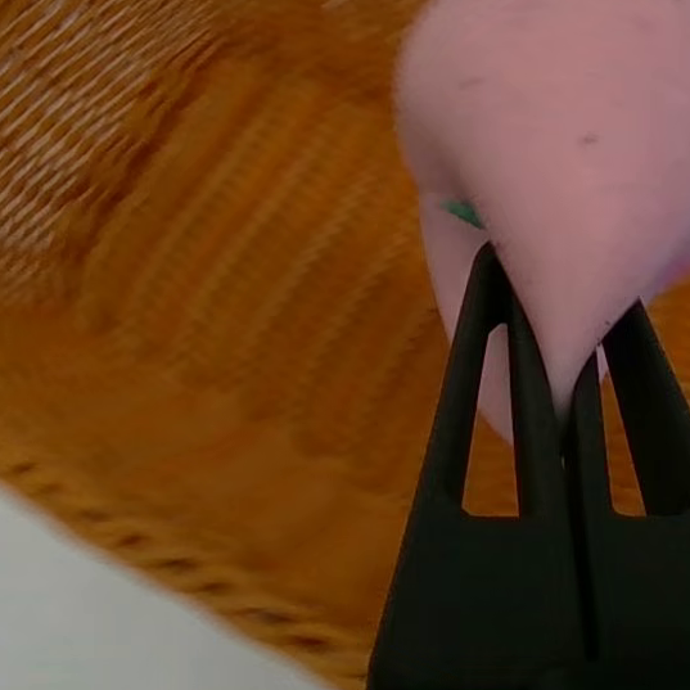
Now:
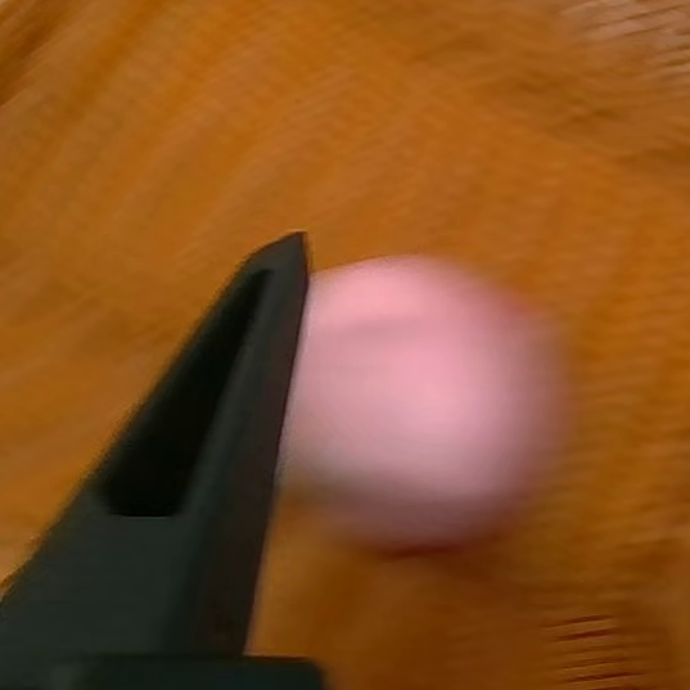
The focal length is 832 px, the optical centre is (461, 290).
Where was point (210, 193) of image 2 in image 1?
[282, 274]
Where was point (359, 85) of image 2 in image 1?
[403, 186]
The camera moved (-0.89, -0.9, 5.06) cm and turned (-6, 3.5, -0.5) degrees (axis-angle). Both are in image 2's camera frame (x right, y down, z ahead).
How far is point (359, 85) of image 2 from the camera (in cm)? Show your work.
Same point in image 1: (403, 186)
Lens distortion: small
Corrected for the turn = (403, 186) rotated by (6, -3.5, 0.5) degrees = (351, 94)
Parallax in y = 94 - 85 = 9 px, too small to triangulate
Depth ≈ 25.5 cm
